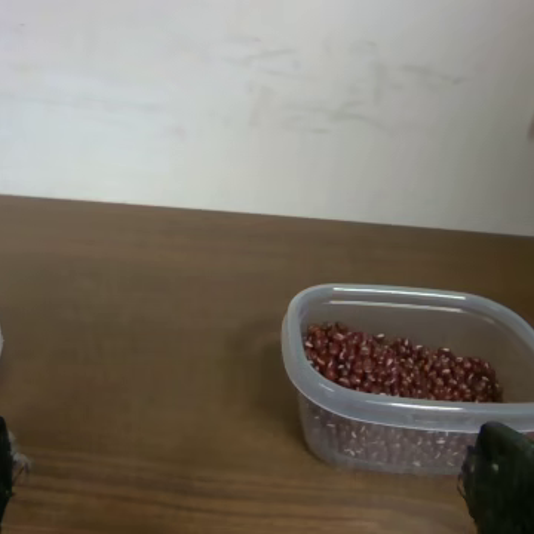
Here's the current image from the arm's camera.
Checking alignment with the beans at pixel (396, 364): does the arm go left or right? right
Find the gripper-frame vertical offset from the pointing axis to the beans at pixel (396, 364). 120 millimetres down
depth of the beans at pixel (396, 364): 318 millimetres
